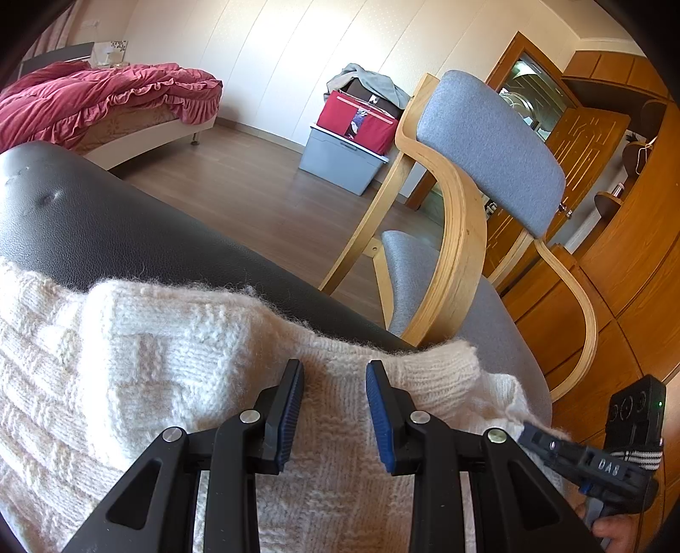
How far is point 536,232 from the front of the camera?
1.766 feet

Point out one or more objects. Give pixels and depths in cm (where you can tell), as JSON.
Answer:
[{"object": "cream knitted sweater", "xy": [149, 362]}, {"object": "red bedspread", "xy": [106, 94]}, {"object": "grey-cushioned wooden chair", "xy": [489, 145], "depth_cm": 42.1}]

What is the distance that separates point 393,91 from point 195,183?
1.369 metres

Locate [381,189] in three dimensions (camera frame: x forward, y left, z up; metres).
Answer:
(0.524, -0.103, 0.229)

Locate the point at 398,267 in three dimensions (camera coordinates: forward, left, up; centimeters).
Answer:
(47.2, -11.9, 5.2)

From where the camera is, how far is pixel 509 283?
4.996 feet

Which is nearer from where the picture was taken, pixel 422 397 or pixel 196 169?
pixel 422 397

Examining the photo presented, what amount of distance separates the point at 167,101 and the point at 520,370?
1650 mm

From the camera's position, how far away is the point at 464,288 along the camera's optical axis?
20.7 cm

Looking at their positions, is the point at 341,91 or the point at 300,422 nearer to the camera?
the point at 300,422

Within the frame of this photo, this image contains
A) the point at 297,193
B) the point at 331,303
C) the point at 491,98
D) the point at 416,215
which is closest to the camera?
the point at 331,303

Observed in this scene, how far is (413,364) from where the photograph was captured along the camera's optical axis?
0.144 metres

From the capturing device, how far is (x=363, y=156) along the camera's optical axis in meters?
1.612

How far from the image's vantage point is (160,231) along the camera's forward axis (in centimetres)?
16.1

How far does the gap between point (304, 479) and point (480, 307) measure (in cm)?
51.1

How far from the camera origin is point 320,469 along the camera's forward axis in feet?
0.297

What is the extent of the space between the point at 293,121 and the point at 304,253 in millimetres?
1469

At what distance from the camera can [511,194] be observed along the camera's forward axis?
485 mm
